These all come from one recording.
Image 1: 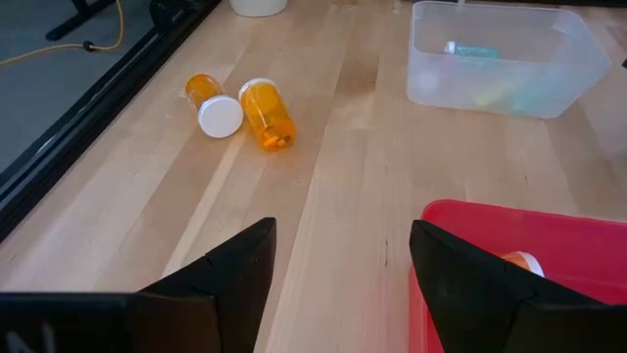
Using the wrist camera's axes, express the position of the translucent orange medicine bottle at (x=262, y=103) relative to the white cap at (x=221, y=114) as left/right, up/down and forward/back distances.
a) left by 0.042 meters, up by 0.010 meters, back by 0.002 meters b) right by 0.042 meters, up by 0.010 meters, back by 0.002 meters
b) right by 0.042 meters, up by 0.010 meters, back by 0.002 meters
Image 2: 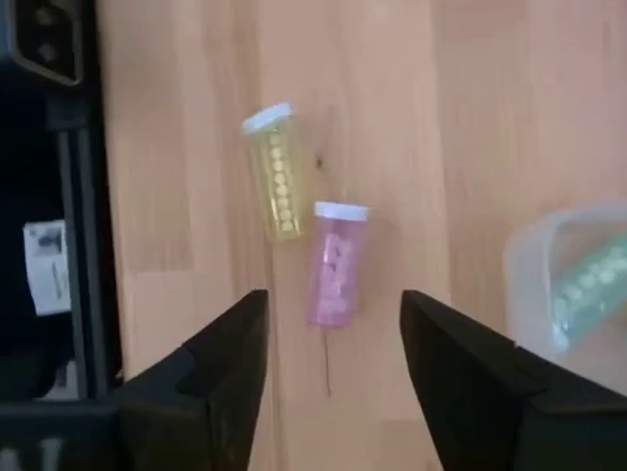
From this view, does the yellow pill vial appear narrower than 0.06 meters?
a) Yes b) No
a) Yes
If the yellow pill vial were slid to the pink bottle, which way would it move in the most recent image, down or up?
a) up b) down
b) down
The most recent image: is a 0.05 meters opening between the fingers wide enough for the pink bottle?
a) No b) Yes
b) Yes
